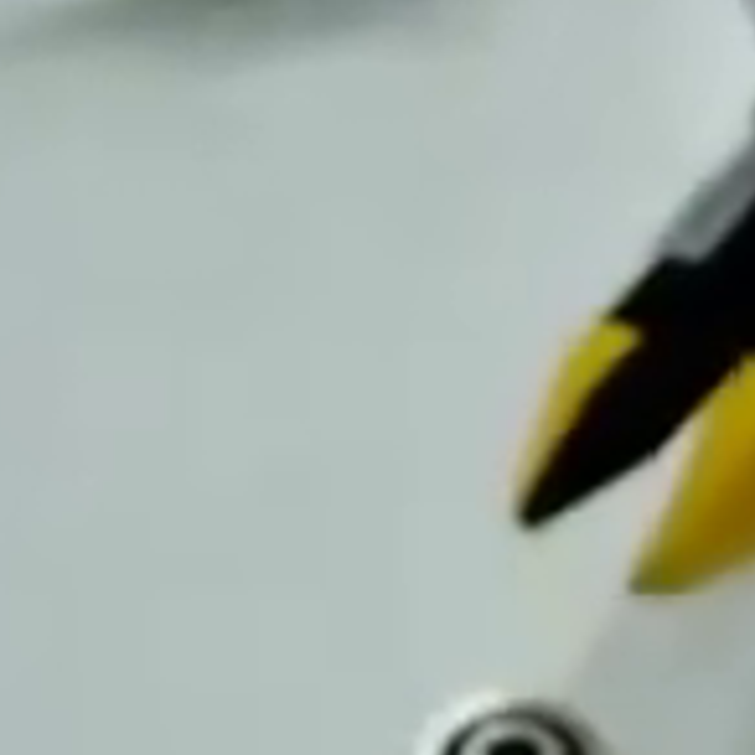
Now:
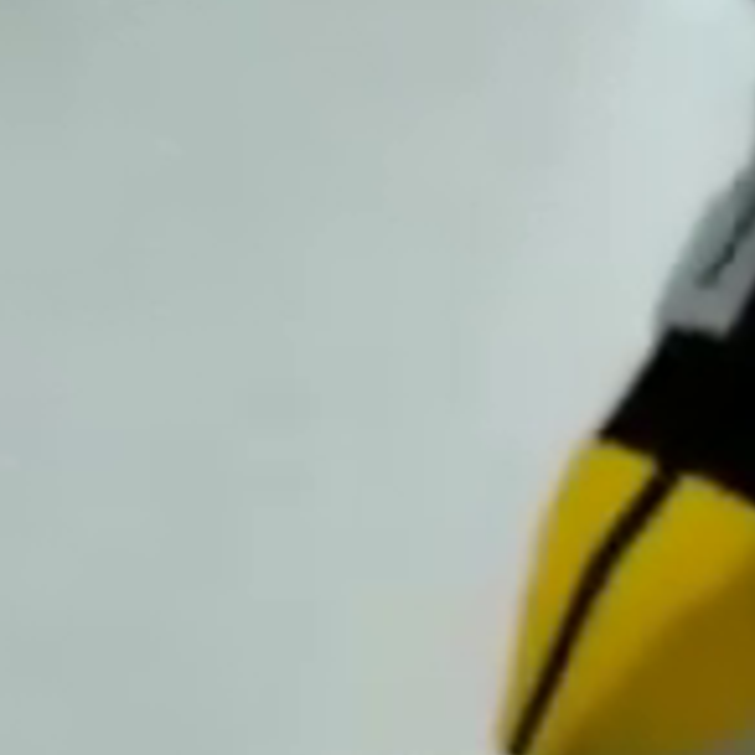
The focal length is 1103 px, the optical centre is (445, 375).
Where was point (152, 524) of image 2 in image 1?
[303, 534]
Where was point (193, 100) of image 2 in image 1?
[324, 216]
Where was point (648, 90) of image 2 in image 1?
hidden
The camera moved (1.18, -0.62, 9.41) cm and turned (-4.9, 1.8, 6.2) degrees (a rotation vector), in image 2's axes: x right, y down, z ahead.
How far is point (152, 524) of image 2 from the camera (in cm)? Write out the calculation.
Same point in image 1: (303, 534)
Lens distortion: too large to triangulate
Depth by eye ≈ 20.5 cm
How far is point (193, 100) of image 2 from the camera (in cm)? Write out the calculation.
Same point in image 1: (324, 216)
Lens distortion: too large to triangulate
Depth by eye ≈ 37.4 cm
